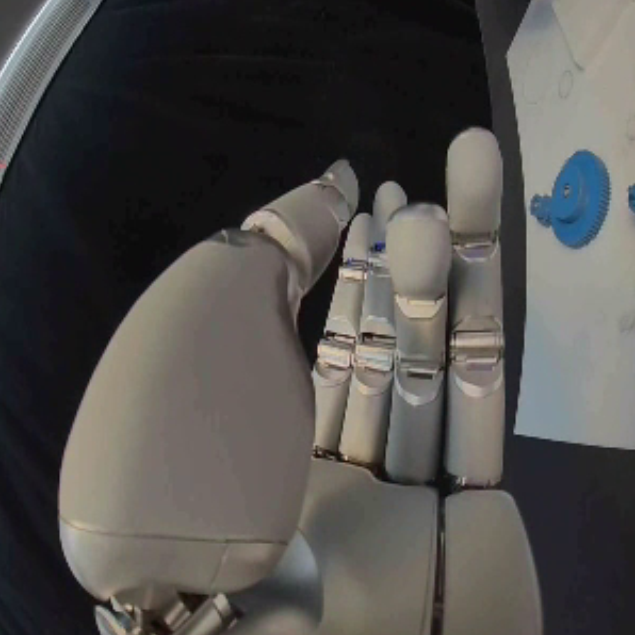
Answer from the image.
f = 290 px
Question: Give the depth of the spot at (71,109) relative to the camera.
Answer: 76.4 centimeters

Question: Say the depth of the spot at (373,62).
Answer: 73.9 centimeters

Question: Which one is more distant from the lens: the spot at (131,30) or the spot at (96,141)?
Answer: the spot at (131,30)

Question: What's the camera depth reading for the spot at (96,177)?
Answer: 69.3 centimeters

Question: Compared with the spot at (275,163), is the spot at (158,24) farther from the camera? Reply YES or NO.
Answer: YES

